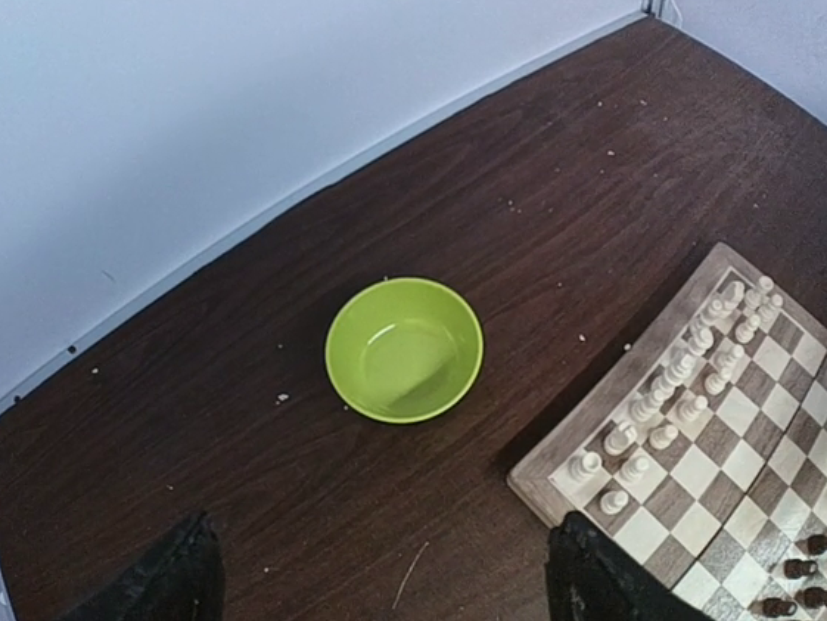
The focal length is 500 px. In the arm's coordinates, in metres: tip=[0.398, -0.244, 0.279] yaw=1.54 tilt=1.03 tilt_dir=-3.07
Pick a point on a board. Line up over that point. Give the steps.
Board: at (726, 505)
Where the gripper would land: (445, 570)
Offset right in the image ≈ 0.205 m
Offset up in the image ≈ 0.017 m
Image right, in the arm's axes = (cos(yaw), sin(yaw)) = (cos(1.54), sin(1.54)) = (0.031, 1.000)
Image up, in the arm's axes = (-sin(yaw), cos(yaw)) = (-1.000, 0.031)
Move = offset right × image right + offset up × image up = 0.205 × (0.031, 1.000) + 0.017 × (-1.000, 0.031) = (-0.011, 0.206) m
Target = tip + move = (0.398, -0.244) + (-0.011, 0.206) = (0.387, -0.038) m
Length of the move = √((-0.011)² + 0.206²) = 0.206 m
Already lined up (within 0.02 m)? 0.206 ≥ 0.02, so no
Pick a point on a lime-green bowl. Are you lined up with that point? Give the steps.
Lime-green bowl: at (404, 347)
Where the gripper would land: (445, 570)
Offset right in the image ≈ -0.025 m
Offset up in the image ≈ 0.171 m
Image right, in the arm's axes = (cos(yaw), sin(yaw)) = (cos(1.54), sin(1.54)) = (0.031, 1.000)
Image up, in the arm's axes = (-sin(yaw), cos(yaw)) = (-1.000, 0.031)
Move = offset right × image right + offset up × image up = -0.025 × (0.031, 1.000) + 0.171 × (-1.000, 0.031) = (-0.172, -0.020) m
Target = tip + move = (0.398, -0.244) + (-0.172, -0.020) = (0.226, -0.264) m
Length of the move = √((-0.172)² + (-0.020)²) = 0.173 m
Lined up (within 0.02 m)? 0.173 ≥ 0.02, so no
